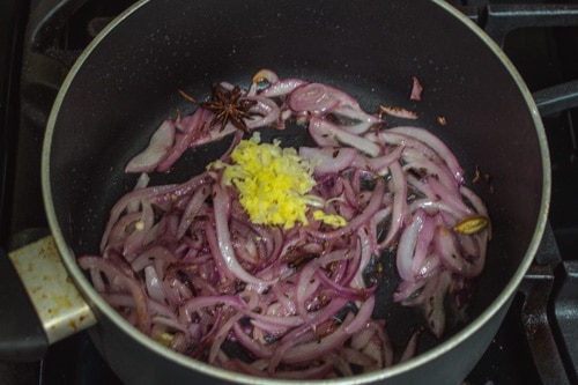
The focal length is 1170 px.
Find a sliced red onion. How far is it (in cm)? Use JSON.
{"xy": [154, 149], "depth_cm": 59.5}
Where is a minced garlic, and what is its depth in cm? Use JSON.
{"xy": [274, 184], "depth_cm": 55.3}
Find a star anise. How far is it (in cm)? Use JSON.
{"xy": [229, 108], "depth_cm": 60.3}
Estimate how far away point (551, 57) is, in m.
0.65
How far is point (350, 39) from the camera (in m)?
0.61
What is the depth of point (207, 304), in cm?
53.3
